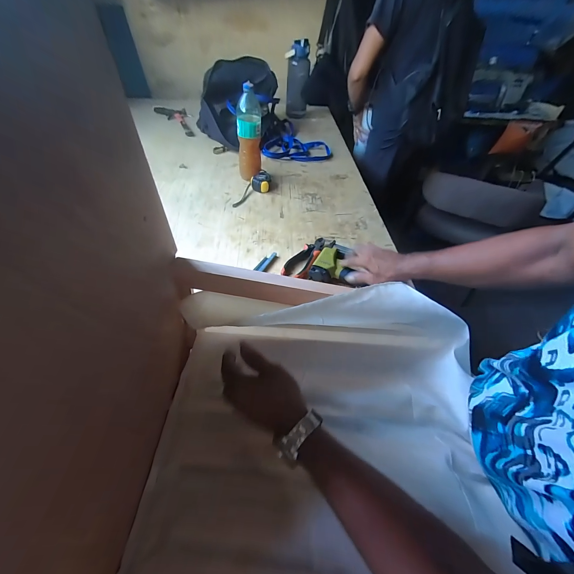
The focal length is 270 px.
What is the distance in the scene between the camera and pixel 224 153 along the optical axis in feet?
3.740

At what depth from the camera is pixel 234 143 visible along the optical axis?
1.150 m

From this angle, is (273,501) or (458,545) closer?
(458,545)

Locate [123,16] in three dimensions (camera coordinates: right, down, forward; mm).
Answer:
(-850, -1408, 1383)

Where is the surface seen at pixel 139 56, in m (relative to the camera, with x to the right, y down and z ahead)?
(-0.864, -1.355, 1.562)

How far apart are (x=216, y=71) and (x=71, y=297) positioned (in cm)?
108.3

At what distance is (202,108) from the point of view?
1.188m

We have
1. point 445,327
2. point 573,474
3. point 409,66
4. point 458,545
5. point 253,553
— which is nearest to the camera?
point 573,474

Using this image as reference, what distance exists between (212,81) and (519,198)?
1.396m

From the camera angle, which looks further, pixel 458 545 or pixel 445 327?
pixel 445 327

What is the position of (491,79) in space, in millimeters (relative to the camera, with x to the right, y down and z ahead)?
(1267, -1286, 1649)

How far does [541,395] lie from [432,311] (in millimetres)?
211

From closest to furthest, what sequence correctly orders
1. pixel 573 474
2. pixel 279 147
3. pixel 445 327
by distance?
pixel 573 474 → pixel 445 327 → pixel 279 147

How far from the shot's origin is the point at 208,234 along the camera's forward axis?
0.767 m

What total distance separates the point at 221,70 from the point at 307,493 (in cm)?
140.4

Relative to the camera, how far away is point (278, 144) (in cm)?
118.9

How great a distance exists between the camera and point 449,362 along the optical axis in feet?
1.508

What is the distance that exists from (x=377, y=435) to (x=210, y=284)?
0.354 meters

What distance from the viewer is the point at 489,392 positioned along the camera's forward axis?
368mm

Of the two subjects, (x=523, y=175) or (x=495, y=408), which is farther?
(x=523, y=175)

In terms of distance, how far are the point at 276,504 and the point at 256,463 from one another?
53mm

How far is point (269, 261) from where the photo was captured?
0.685 meters

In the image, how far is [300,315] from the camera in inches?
15.82
